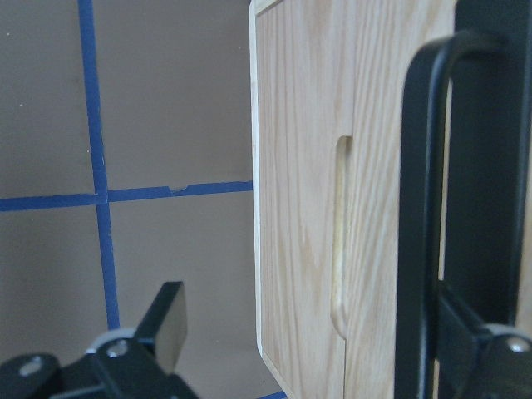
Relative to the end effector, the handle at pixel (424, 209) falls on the right.
